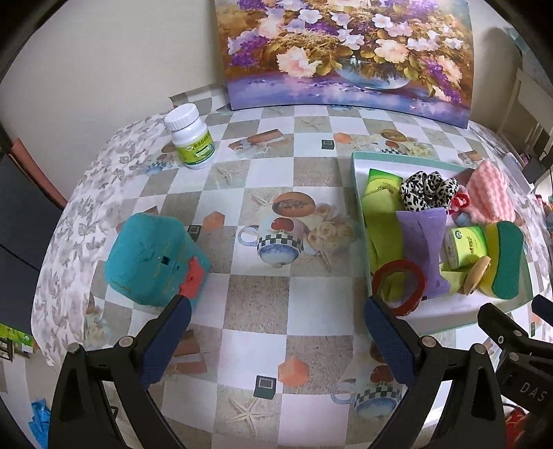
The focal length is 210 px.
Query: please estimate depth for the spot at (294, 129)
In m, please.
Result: 0.338 metres
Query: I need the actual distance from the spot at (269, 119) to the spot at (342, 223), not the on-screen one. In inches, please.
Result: 10.2 inches
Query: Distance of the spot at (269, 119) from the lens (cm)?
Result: 36.4 centimetres
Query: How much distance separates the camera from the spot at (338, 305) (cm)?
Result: 19.9 centimetres
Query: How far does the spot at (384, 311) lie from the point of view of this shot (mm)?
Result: 88 millimetres
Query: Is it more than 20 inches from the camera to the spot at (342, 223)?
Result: no
